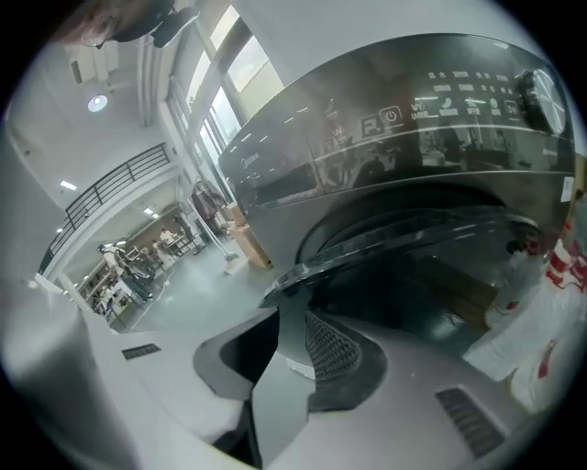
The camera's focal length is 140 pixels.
What depth would a depth sensor at the camera report for the point at x=265, y=260? A rough figure will do. Say it as you would aloud. one hundred thirty-four centimetres
Quick one: depth of the point at x=274, y=166? A rough figure will do. Say it as you would aloud. seventeen centimetres
From the camera, how far is the point at x=244, y=303? A rough figure will do. Say it as you would aloud. one hundred ten centimetres
I'm checking: the point at x=282, y=228 further than 42 centimetres from the camera? Reply YES or NO. NO
